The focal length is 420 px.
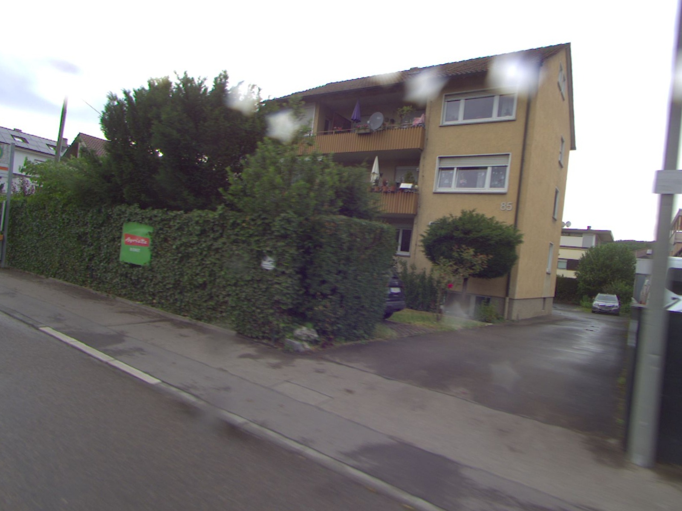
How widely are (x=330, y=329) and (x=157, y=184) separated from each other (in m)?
5.12

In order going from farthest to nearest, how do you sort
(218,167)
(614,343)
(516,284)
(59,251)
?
(516,284)
(614,343)
(59,251)
(218,167)

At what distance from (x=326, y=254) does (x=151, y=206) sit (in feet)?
16.7

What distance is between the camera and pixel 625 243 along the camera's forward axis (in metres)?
38.1

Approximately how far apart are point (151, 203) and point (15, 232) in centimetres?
607

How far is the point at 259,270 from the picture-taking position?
6.78 metres

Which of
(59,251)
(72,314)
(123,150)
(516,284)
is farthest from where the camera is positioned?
(516,284)

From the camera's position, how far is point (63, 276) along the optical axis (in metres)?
10.9

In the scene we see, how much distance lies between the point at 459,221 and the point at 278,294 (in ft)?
30.3

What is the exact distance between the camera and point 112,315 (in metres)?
7.74

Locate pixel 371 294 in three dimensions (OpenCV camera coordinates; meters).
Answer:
(0.57, 0.67, 7.56)

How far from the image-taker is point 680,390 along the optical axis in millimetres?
3448

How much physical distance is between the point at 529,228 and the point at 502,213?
4.74ft

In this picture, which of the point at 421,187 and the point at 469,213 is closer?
the point at 469,213

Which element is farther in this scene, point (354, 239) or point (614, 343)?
point (614, 343)

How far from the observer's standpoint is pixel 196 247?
7.66 metres

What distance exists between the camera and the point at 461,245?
547 inches

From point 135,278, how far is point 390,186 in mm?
12388

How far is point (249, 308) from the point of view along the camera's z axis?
22.0 ft

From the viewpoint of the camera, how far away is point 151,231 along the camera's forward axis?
28.5 feet

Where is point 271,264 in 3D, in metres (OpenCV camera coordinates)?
(-1.06, 0.14, 6.57)

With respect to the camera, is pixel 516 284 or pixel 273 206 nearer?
pixel 273 206

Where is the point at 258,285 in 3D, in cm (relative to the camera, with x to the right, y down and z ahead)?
(-129, 46, 665)
